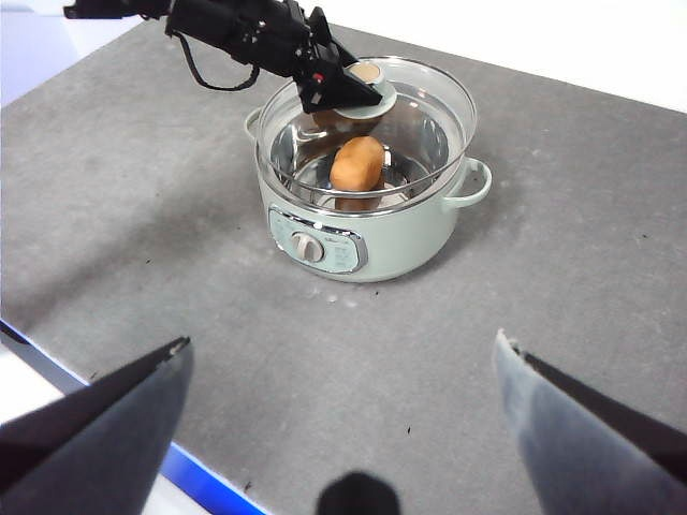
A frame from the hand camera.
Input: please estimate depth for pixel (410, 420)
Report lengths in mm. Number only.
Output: 486
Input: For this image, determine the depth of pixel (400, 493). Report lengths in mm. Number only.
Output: 446
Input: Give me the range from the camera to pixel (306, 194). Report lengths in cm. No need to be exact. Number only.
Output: 57
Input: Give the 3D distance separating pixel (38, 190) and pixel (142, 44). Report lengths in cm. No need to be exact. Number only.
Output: 40
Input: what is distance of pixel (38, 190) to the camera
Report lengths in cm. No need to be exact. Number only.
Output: 71
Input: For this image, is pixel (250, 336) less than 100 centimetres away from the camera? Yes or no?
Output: Yes.
